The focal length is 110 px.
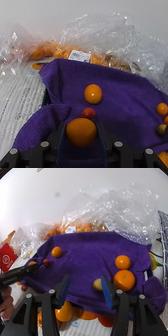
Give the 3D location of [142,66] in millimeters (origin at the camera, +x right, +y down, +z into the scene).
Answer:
(188, -61, 297)

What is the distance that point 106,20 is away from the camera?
293mm

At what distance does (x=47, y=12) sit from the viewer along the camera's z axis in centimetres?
29.6

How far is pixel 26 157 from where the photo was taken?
0.057 meters

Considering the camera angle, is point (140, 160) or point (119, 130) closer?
point (140, 160)

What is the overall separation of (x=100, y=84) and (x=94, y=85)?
6.3 centimetres

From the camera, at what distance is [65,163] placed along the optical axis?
7.5 centimetres

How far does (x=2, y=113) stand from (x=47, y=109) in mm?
88

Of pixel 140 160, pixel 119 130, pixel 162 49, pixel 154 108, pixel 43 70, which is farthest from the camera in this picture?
pixel 162 49

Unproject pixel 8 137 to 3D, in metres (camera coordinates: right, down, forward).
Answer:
(-0.104, 0.069, 0.103)

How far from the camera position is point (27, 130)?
0.091 metres

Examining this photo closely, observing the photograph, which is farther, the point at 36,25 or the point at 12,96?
the point at 36,25

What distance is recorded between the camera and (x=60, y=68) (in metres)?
0.221

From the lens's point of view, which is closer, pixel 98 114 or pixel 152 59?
pixel 98 114

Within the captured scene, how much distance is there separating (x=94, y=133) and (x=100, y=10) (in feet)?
1.295

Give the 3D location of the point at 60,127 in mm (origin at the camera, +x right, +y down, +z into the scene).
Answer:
(-24, 44, 100)

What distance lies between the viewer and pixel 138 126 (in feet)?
0.563

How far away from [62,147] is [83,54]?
0.259m

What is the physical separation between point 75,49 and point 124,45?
168 millimetres

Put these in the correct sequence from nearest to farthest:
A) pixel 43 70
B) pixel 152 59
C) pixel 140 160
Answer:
1. pixel 140 160
2. pixel 43 70
3. pixel 152 59

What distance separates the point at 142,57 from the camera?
31.0 cm

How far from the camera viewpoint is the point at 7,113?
13.2cm

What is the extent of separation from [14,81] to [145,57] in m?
0.389
